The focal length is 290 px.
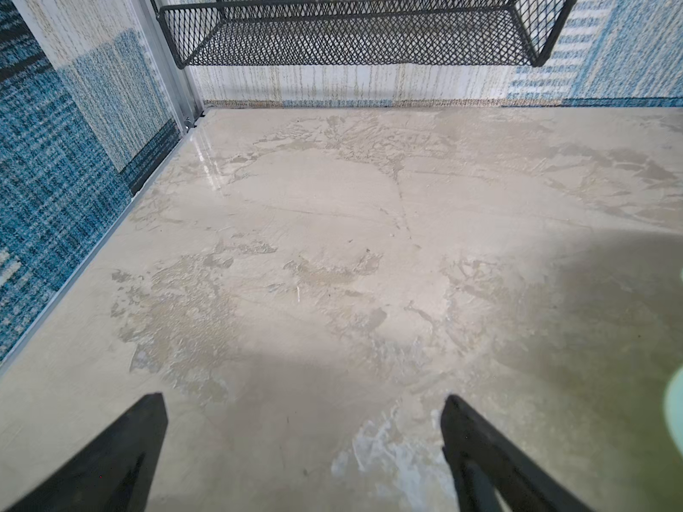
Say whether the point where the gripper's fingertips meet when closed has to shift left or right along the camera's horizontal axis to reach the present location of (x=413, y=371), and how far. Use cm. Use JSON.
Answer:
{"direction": "right", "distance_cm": 5.5}

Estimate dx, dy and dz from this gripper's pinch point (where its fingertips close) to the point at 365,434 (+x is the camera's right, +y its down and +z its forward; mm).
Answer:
(26, 40, 63)

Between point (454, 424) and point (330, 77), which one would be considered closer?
point (454, 424)

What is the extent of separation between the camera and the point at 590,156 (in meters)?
0.306

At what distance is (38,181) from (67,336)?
0.153m

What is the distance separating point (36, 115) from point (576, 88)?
58.5 cm

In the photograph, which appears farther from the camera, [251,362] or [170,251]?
[170,251]

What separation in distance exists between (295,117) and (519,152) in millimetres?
253

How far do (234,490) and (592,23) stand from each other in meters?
0.509

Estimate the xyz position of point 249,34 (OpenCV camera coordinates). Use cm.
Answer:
(-10.2, -22.8, 29.7)

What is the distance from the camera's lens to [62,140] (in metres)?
0.245

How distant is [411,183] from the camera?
0.283m

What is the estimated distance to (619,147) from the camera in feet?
1.032

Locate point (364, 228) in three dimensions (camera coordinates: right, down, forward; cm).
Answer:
(1.7, -2.3, 24.8)

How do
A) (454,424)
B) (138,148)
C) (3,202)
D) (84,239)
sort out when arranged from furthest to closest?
(138,148), (84,239), (3,202), (454,424)

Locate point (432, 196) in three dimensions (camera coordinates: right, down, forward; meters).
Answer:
(0.079, -0.051, 0.272)

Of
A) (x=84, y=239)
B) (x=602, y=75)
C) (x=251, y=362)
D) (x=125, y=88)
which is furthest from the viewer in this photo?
(x=602, y=75)

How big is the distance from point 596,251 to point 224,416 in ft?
0.899

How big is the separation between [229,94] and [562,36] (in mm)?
413

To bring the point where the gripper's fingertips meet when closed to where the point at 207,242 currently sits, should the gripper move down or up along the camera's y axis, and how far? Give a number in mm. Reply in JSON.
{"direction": "up", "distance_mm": 59}

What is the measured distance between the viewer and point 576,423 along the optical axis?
0.539 ft

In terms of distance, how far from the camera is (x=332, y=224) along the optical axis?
0.249 metres

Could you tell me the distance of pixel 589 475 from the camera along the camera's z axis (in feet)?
0.496

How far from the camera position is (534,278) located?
21.9cm

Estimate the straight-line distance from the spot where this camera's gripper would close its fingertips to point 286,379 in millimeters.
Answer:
82

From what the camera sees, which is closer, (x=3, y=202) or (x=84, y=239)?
(x=3, y=202)

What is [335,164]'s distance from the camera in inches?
11.89
